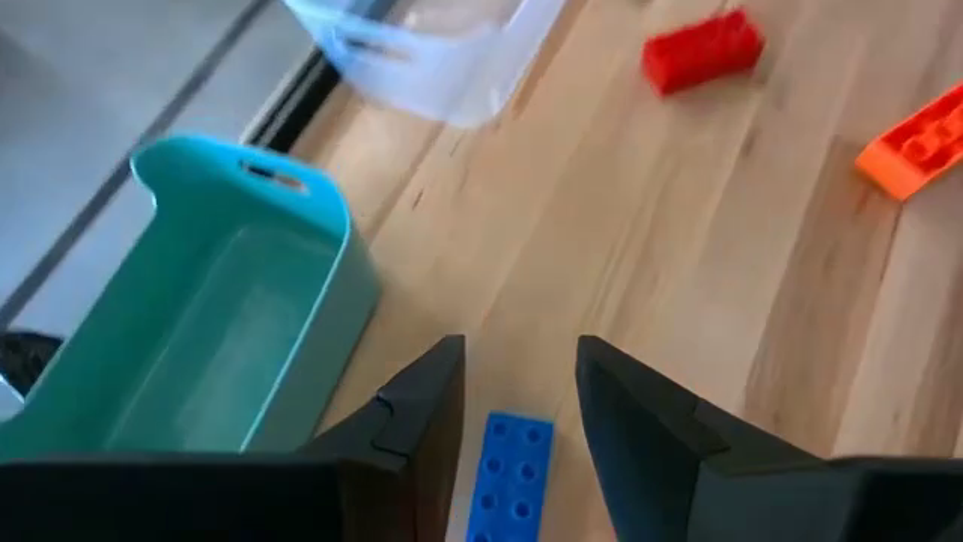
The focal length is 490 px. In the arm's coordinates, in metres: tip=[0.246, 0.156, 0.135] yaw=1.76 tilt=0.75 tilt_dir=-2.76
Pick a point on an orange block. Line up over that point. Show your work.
Orange block: pixel (918, 149)
Spot straight below the gripper: (558, 425)
Offset right in the image ≈ 0.196 m
Offset up in the image ≈ 0.134 m
Image right, in the arm's axes = (cos(yaw), sin(yaw)) = (cos(1.76), sin(1.76)) = (-0.188, 0.982)
Image up, in the arm's axes = (-sin(yaw), cos(yaw)) = (-0.982, -0.188)
Move = offset right × image right + offset up × image up = 0.196 × (-0.188, 0.982) + 0.134 × (-0.982, -0.188) = (-0.168, 0.167) m
Target = tip + move = (0.246, 0.156) + (-0.168, 0.167) = (0.078, 0.323) m
Distance to move = √((-0.168)² + 0.167²) = 0.237 m
Already lined up (within 0.02 m)? 0.237 ≥ 0.02, so no
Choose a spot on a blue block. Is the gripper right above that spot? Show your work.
Blue block: pixel (516, 450)
Spot straight below the gripper: (558, 425)
Offset right in the image ≈ -0.020 m
Offset up in the image ≈ -0.013 m
Image right, in the arm's axes = (cos(yaw), sin(yaw)) = (cos(1.76), sin(1.76)) = (-0.188, 0.982)
Image up, in the arm's axes = (-sin(yaw), cos(yaw)) = (-0.982, -0.188)
Move = offset right × image right + offset up × image up = -0.020 × (-0.188, 0.982) + (-0.013) × (-0.982, -0.188) = (0.017, -0.017) m
Target = tip + move = (0.246, 0.156) + (0.017, -0.017) = (0.263, 0.139) m
Distance to move = √(0.017² + (-0.017)²) = 0.024 m
Lined up (within 0.02 m)? 0.024 ≥ 0.02, so no
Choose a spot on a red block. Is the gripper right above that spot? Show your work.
Red block: pixel (710, 50)
Spot straight below the gripper: (558, 425)
Offset right in the image ≈ 0.106 m
Offset up in the image ≈ 0.216 m
Image right, in the arm's axes = (cos(yaw), sin(yaw)) = (cos(1.76), sin(1.76)) = (-0.188, 0.982)
Image up, in the arm's axes = (-sin(yaw), cos(yaw)) = (-0.982, -0.188)
Move = offset right × image right + offset up × image up = 0.106 × (-0.188, 0.982) + 0.216 × (-0.982, -0.188) = (-0.232, 0.063) m
Target = tip + move = (0.246, 0.156) + (-0.232, 0.063) = (0.014, 0.219) m
Distance to move = √((-0.232)² + 0.063²) = 0.240 m
Lined up (within 0.02 m)? 0.240 ≥ 0.02, so no
